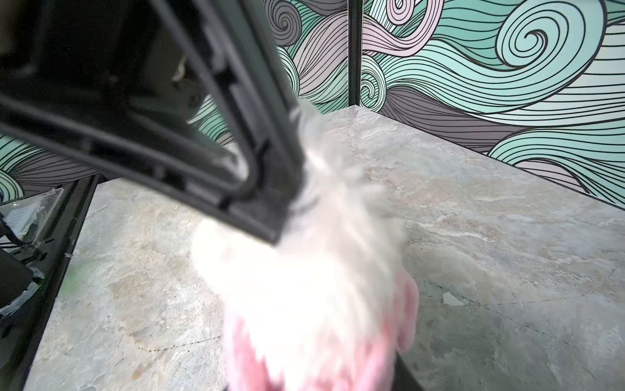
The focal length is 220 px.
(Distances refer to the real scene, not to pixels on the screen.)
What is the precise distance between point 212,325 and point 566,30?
0.628m

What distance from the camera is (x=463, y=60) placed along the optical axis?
470mm

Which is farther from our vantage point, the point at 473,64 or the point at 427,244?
the point at 473,64

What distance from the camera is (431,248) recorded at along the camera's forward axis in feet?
0.961

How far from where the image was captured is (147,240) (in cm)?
34.2

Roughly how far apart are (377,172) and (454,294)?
0.789 ft

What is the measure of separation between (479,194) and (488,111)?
0.666 feet

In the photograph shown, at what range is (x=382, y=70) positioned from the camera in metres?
0.649

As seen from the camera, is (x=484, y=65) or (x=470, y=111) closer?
(x=484, y=65)

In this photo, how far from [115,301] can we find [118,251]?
3.59 inches

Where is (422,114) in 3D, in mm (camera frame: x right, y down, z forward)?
(269, -193, 587)

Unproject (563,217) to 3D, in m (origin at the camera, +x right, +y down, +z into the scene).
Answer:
(0.348, 0.034, 0.316)

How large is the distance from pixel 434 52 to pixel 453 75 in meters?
0.070

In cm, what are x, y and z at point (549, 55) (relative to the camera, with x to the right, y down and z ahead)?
(37.6, -21.2, 36.2)

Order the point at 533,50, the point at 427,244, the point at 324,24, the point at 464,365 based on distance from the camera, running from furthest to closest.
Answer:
the point at 324,24 > the point at 533,50 > the point at 427,244 > the point at 464,365

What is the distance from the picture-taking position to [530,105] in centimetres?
40.1

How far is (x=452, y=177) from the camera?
0.405 meters

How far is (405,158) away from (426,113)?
0.631ft

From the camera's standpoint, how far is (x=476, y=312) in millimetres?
229

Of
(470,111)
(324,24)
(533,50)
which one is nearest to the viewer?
(533,50)

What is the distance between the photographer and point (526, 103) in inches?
15.98

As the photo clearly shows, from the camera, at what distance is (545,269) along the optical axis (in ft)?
0.848

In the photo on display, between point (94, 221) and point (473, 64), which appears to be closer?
point (94, 221)
